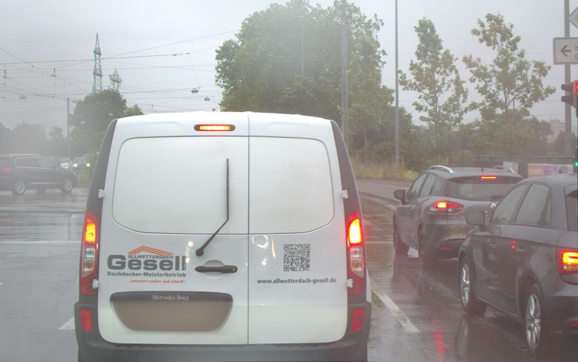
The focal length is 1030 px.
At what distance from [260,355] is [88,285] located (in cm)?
104

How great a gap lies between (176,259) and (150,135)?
2.32 feet

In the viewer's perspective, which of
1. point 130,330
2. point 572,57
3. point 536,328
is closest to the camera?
point 130,330

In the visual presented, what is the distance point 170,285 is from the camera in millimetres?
5745

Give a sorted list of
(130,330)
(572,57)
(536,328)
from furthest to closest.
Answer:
(572,57) > (536,328) > (130,330)

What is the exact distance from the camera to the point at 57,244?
19.2ft

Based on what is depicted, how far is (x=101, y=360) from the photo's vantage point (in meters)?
5.71

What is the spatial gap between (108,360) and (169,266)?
61cm

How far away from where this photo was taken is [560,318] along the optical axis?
23.8ft

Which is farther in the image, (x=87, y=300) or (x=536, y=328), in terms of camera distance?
(x=536, y=328)

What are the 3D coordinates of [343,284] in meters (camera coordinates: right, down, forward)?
(0.32, 0.60, 5.82)

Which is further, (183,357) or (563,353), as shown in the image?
(563,353)

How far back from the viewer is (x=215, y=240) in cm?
576

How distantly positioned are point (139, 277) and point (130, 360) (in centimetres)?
46

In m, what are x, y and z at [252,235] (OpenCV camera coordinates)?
(-0.20, 0.32, 5.78)

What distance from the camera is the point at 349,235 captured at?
5.83 meters

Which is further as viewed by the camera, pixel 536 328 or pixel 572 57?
pixel 572 57

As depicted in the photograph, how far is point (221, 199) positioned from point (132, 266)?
62cm

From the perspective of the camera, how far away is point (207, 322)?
5.71m

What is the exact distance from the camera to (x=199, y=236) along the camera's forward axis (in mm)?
5779

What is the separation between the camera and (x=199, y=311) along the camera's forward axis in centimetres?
577

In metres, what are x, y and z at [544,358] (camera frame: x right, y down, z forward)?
(1.84, 1.28, 7.37)

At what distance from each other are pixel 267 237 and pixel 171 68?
3.58 feet
